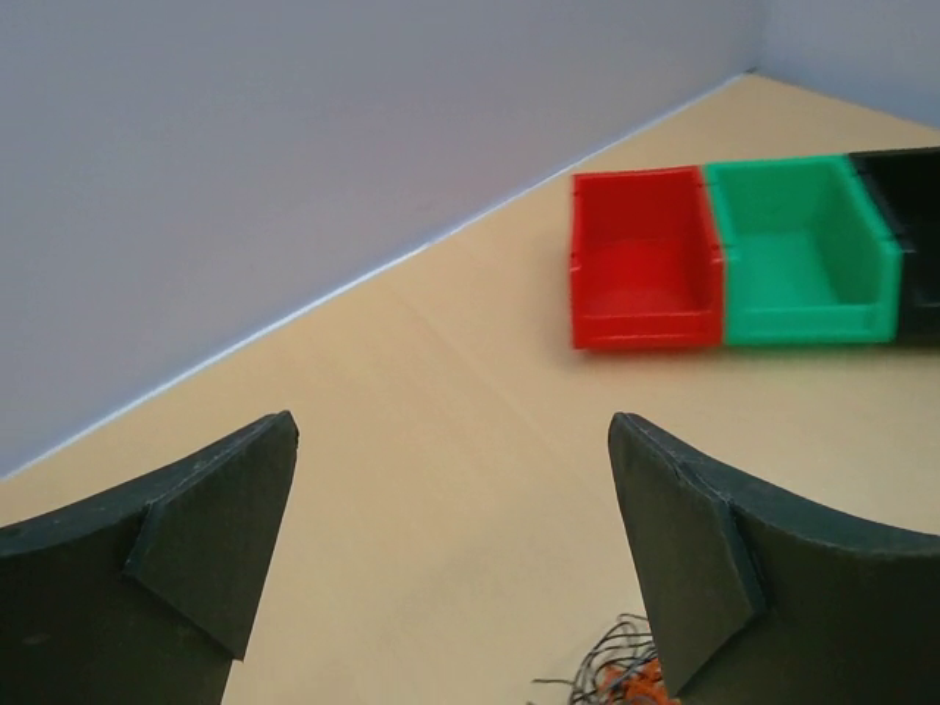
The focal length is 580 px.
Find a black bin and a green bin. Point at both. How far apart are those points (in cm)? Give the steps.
Black bin: pixel (899, 176), depth ≈ 50.6 cm
Green bin: pixel (811, 248), depth ≈ 53.7 cm
Offset in the image plane ≈ 8.4 cm
Depth offset = 53.7 - 50.6 = 3.1 cm
Straight-line distance = √(offset in the image plane² + depth offset²) = √(8.4² + 3.1²) = 9.0 cm
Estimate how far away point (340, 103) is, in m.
0.506
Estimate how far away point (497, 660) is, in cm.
35.3
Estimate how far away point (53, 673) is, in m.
0.067
